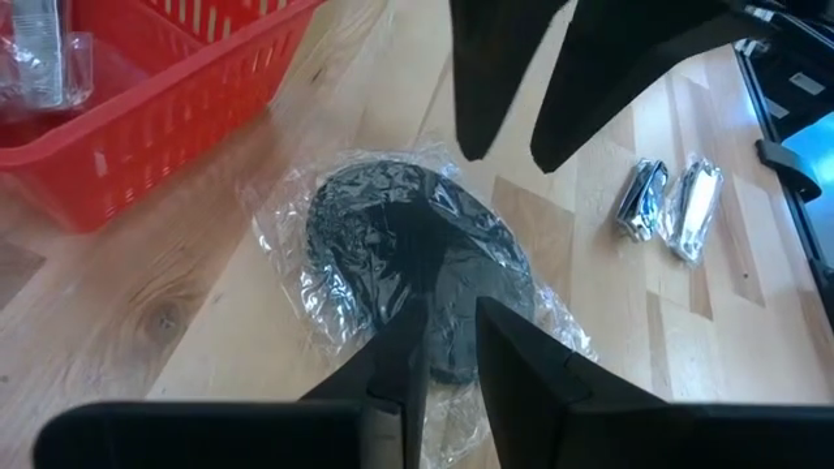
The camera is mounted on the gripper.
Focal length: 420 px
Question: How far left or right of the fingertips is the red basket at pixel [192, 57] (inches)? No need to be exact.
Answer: Left by 3 in

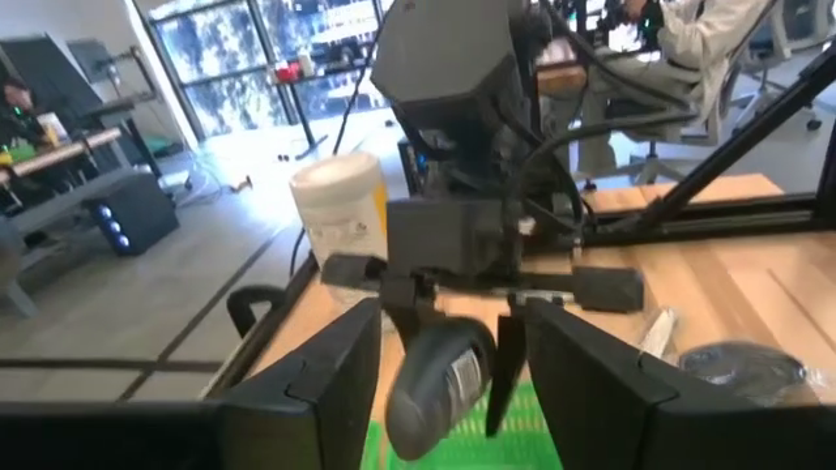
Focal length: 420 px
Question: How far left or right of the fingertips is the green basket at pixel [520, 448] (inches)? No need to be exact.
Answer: Right by 3 in

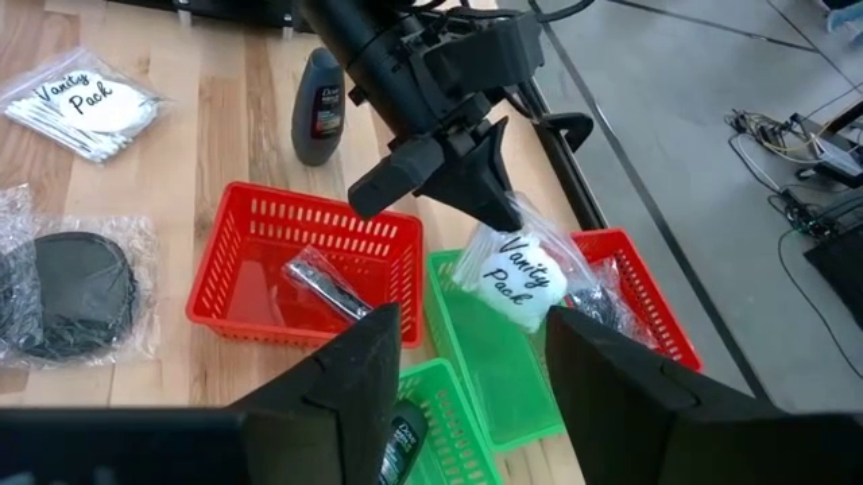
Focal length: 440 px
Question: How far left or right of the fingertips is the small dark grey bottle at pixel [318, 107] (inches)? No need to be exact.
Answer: Left by 4 in

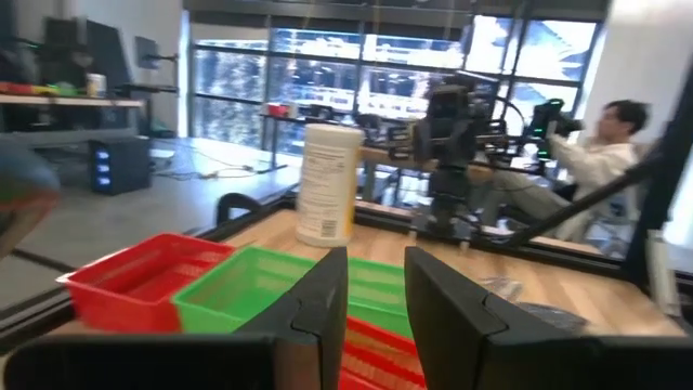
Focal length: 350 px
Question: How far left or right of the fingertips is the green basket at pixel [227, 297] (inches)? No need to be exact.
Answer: Left by 6 in

